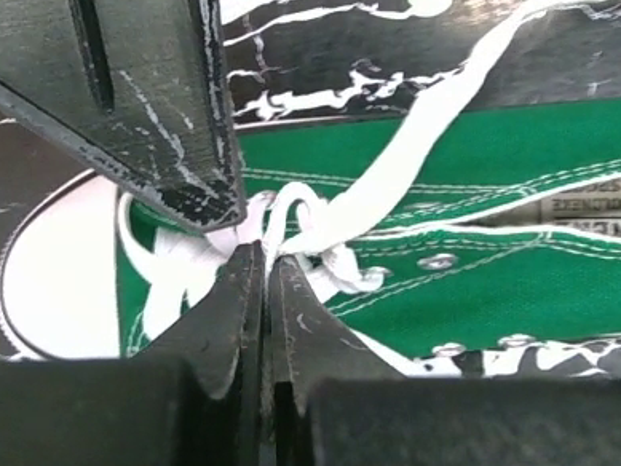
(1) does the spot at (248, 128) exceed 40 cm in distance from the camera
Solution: no
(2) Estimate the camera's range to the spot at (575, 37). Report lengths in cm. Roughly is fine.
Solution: about 21 cm
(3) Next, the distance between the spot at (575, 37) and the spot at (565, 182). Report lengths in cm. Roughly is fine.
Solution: about 8 cm
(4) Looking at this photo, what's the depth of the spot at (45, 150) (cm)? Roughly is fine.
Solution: about 26 cm
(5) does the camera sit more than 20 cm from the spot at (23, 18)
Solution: no
